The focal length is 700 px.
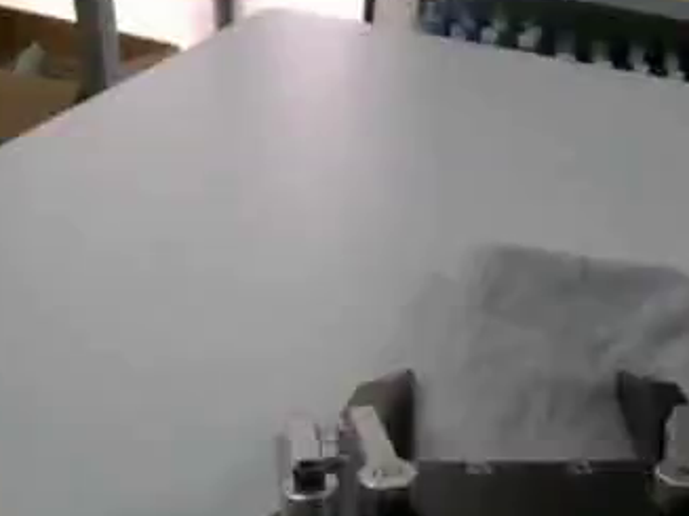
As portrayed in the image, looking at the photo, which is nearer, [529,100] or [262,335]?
[262,335]

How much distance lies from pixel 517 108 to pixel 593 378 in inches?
9.86

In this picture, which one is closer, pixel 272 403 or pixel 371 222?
pixel 272 403

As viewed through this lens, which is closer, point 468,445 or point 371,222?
point 468,445

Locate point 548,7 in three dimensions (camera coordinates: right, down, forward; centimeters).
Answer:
(42.3, -52.3, 137.8)

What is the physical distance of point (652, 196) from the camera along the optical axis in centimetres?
34.5

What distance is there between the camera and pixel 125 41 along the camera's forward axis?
86.81 inches

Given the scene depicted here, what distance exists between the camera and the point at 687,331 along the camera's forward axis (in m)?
0.252

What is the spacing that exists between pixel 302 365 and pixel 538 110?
27.0 cm

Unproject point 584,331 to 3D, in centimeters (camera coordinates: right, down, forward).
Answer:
(9.1, 2.8, 25.5)

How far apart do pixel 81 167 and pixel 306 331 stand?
16.6 centimetres

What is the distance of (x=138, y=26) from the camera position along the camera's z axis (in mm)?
2297

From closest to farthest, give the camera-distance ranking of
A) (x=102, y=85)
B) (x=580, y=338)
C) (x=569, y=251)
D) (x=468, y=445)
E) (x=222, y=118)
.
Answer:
(x=468, y=445)
(x=580, y=338)
(x=569, y=251)
(x=222, y=118)
(x=102, y=85)

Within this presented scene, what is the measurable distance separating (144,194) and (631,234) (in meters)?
0.229

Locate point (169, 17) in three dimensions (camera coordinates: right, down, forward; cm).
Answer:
(-52.6, -74.2, 224.7)

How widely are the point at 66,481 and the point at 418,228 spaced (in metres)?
0.171

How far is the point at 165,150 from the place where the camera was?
379 millimetres

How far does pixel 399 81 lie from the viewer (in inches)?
18.61

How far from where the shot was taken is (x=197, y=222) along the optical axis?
0.324 meters

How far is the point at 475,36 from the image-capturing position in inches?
52.01

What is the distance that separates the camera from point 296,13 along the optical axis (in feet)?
1.939

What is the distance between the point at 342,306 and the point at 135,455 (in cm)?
9.0

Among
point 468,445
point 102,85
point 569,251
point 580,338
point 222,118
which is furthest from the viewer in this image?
point 102,85
